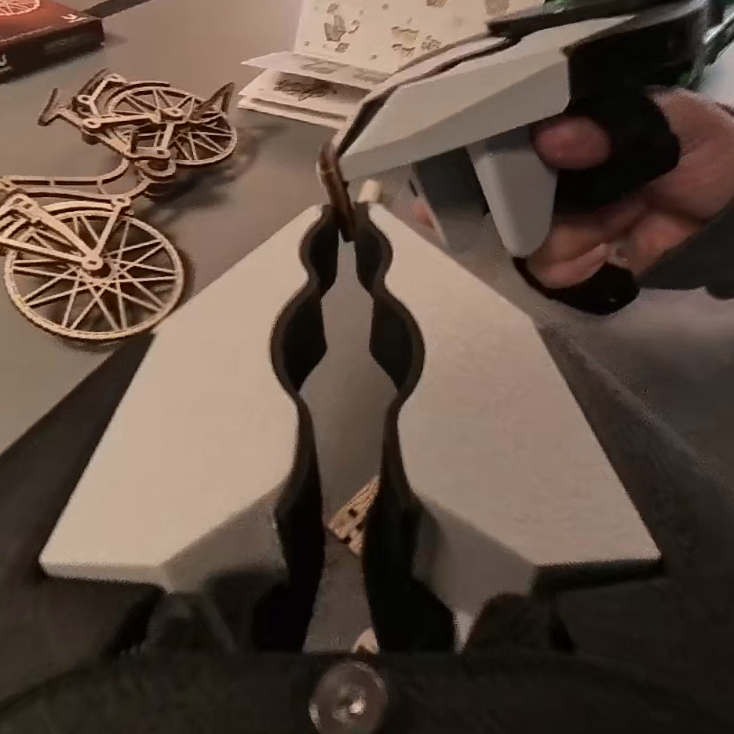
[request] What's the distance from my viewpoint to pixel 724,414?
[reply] 245 mm
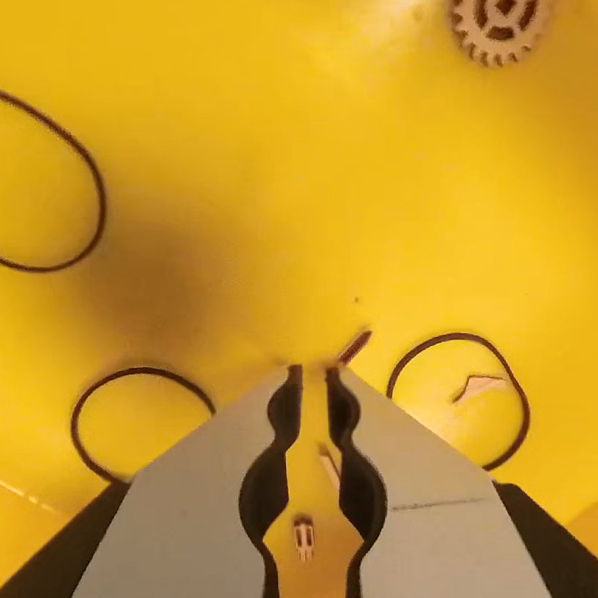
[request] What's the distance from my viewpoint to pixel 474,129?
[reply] 136 mm
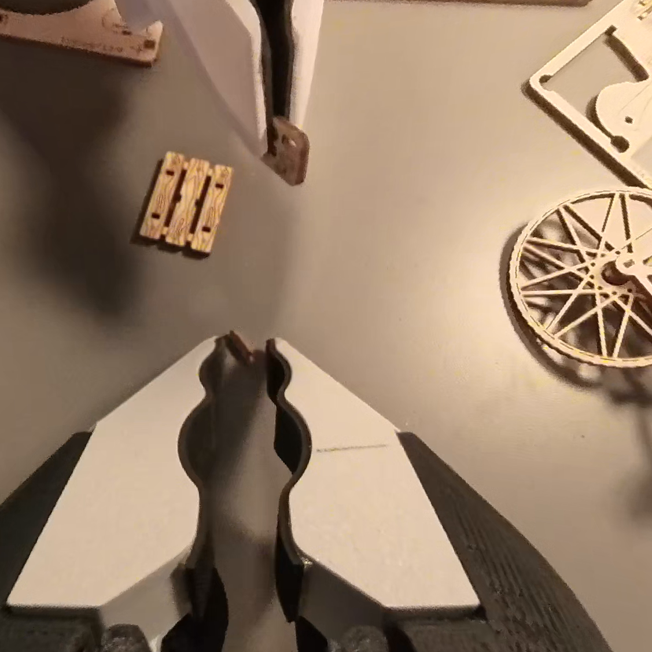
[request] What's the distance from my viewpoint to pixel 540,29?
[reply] 238 mm
